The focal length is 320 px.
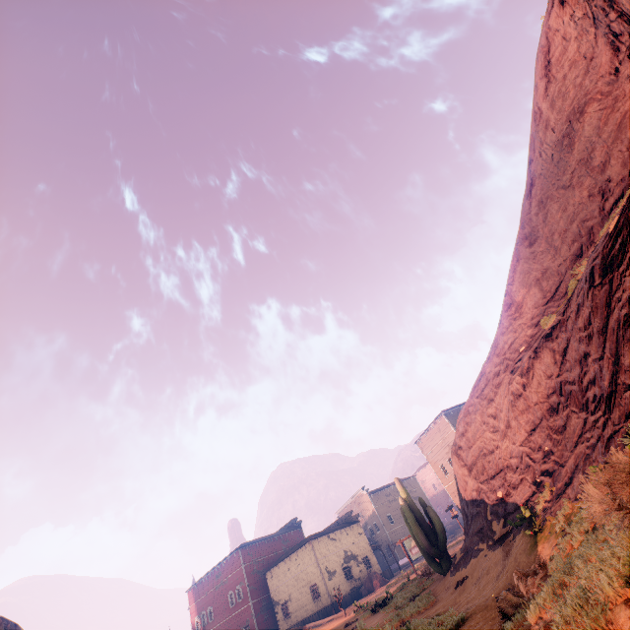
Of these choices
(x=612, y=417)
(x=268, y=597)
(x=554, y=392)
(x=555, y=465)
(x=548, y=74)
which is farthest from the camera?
(x=268, y=597)

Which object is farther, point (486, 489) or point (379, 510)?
point (379, 510)

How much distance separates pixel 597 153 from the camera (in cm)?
974

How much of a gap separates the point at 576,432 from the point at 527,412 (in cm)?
305

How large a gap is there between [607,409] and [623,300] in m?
2.34

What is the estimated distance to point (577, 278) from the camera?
10508mm

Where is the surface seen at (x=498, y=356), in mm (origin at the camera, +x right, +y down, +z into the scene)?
(8742, 1992, 15000)

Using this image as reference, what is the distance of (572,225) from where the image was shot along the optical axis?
11.3m

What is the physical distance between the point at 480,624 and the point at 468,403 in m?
12.4

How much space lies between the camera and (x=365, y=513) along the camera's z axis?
57.8 m

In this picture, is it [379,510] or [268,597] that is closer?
[268,597]

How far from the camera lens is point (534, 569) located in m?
5.45

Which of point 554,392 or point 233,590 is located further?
point 233,590

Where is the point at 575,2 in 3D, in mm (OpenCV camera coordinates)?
(7710, -9255, 9328)

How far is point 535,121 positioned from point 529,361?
373 inches

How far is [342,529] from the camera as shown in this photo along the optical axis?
42.4m

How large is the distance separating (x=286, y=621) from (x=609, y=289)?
4982 centimetres

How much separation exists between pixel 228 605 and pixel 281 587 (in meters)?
9.26

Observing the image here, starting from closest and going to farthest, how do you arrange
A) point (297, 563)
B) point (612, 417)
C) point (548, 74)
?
1. point (612, 417)
2. point (548, 74)
3. point (297, 563)

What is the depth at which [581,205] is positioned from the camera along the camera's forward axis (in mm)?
10766

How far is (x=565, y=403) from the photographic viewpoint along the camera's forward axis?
9.10 metres

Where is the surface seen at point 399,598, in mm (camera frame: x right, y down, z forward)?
(3889, 13076, 14555)

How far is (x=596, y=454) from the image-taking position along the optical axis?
6.94m
